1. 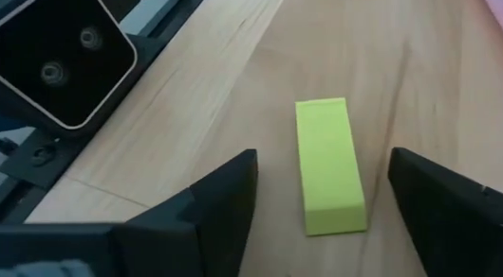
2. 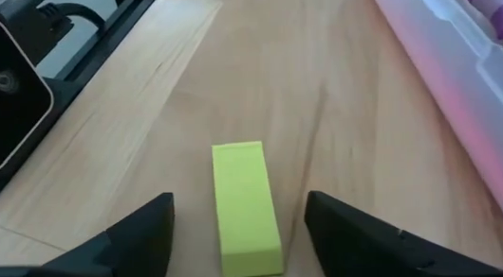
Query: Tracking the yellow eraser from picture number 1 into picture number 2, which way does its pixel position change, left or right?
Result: left
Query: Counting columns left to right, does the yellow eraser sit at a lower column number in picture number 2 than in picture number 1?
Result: yes
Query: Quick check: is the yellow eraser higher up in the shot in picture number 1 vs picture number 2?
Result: yes
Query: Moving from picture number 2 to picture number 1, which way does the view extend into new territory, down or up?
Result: down
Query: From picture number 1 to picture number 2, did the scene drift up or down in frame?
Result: down
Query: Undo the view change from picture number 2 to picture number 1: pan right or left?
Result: right
